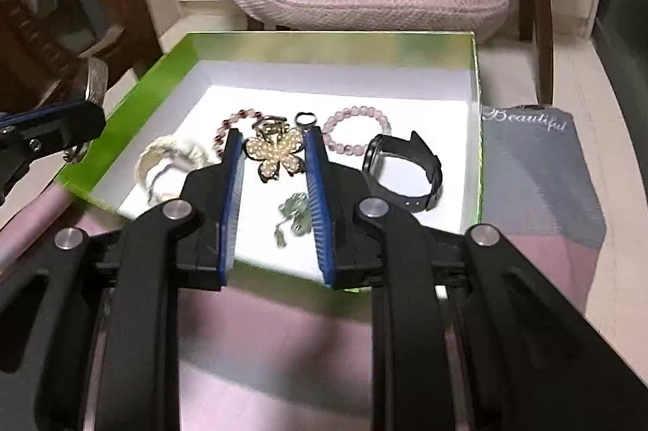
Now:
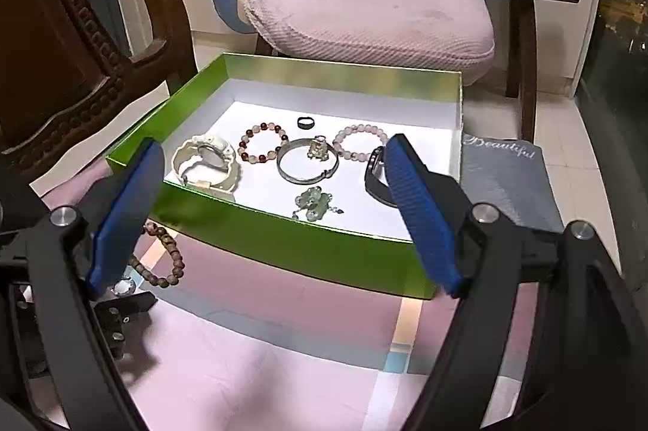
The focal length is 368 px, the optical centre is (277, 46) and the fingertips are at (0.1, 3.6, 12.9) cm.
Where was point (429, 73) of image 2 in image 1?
[435, 36]
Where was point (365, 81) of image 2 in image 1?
[359, 50]
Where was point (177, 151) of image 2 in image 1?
[142, 157]
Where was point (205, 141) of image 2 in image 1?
[170, 144]
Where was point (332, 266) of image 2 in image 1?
[317, 297]
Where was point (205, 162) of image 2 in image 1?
[177, 165]
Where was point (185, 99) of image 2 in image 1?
[147, 92]
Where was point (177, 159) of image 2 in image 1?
[144, 166]
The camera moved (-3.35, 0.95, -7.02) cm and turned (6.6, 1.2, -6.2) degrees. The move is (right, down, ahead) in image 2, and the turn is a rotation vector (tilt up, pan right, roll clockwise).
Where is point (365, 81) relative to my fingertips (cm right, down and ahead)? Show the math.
Match in image 1: (359, 50)
Lens distortion: small
With the camera's turn undone = (359, 50) rotated by (-6.6, -1.2, 6.2) degrees = (348, 101)
Disparity in y = 101 − 81 = 20 px
Pixels from centre = 101 − 46 = 55 px
Depth = (focal length × move down − pixels from centre × move ahead) / disparity = (368 × 0.95 − 55 × (-7.02)) / 20 = (349.6 − (-386.1)) / 20 = 735.7 / 20 = 36.8 cm
Right of the camera ≈ 9.0 cm
Down from the camera ≈ 3.5 cm
From the fingertips = (right, down, depth) − fingertips = (9.0, 3.5, 36.8) − (0.1, 3.6, 12.9) = (8.9, -0.1, 23.9) cm
Is that point where the fingertips would close? no
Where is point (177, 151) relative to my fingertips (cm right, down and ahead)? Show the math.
Match in image 1: (142, 157)
Lens distortion: too large to triangulate
Depth by eye ≈ 34.2 cm
Right of the camera ≈ -9.8 cm
Down from the camera ≈ 10.3 cm
From the fingertips = (right, down, depth) − fingertips = (-9.8, 10.3, 34.2) − (0.1, 3.6, 12.9) = (-9.9, 6.7, 21.3) cm
Is that point where the fingertips would close? no
